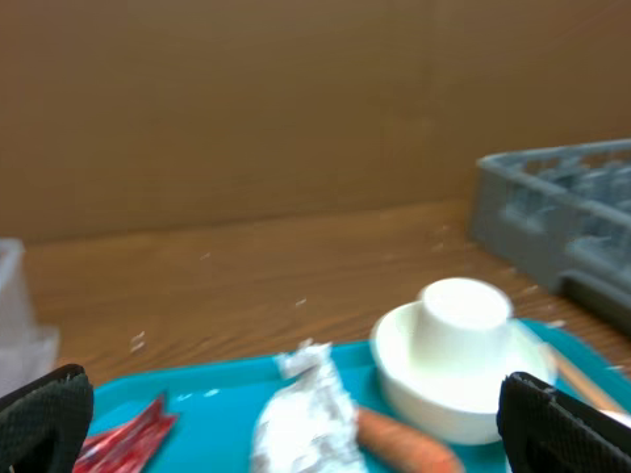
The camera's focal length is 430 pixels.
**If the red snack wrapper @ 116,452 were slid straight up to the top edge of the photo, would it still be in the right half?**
no

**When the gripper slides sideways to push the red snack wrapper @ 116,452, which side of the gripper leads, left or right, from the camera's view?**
left

